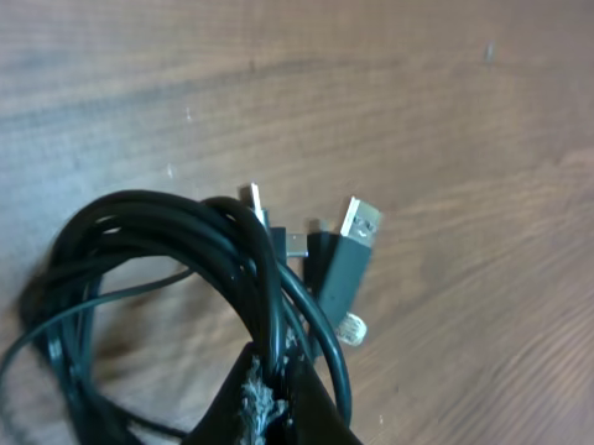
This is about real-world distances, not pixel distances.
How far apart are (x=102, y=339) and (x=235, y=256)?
0.12 m

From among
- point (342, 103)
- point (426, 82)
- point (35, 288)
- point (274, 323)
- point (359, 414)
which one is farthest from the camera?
point (426, 82)

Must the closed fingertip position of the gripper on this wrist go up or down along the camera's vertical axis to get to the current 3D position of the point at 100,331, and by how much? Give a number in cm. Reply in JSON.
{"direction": "down", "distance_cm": 1.9}

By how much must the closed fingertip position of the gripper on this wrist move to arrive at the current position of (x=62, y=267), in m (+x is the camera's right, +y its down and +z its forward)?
(-0.084, -0.017, 0.053)

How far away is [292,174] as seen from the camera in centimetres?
26.7

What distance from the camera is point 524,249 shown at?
0.42 metres

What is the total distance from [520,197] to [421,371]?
9.06 inches

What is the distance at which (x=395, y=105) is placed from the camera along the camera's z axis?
1.097ft

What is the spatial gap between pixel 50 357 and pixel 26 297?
0.099 ft

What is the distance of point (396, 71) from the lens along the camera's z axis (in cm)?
34.1

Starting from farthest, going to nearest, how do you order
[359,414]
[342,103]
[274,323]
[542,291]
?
[542,291] > [342,103] > [359,414] > [274,323]

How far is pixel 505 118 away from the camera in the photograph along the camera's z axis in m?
0.43

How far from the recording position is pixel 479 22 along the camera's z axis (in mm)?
430

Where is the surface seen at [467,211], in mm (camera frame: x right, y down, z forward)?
(154, -10, 371)

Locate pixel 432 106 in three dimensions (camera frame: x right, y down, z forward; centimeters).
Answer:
(12.1, -10.4, 36.4)

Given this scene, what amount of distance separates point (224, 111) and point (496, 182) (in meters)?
0.29

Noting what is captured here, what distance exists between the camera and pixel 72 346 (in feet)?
0.56

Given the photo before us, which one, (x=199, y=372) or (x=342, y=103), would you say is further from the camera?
(x=342, y=103)

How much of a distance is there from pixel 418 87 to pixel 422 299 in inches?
7.22

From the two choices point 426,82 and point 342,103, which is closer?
point 342,103

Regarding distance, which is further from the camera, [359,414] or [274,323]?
[359,414]

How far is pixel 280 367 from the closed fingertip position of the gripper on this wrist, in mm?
13

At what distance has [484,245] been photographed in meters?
0.38

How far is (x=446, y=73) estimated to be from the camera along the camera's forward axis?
382 mm

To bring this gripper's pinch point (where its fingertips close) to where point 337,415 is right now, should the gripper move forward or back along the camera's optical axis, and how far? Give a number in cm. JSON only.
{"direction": "back", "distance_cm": 3.3}

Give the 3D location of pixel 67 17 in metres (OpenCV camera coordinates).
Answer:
(-0.118, -0.105, 0.200)

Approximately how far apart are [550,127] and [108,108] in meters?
0.49
